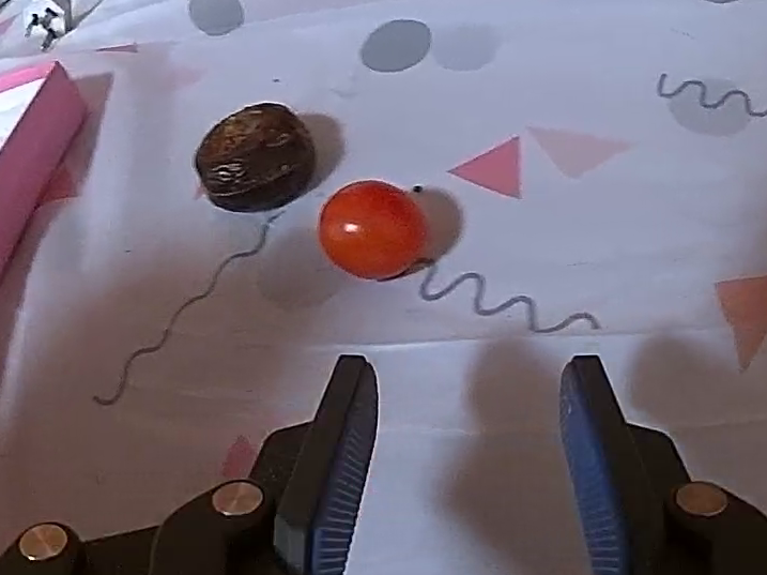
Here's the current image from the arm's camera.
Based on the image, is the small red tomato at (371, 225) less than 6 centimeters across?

Yep.

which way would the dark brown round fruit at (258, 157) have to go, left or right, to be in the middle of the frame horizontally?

Right.

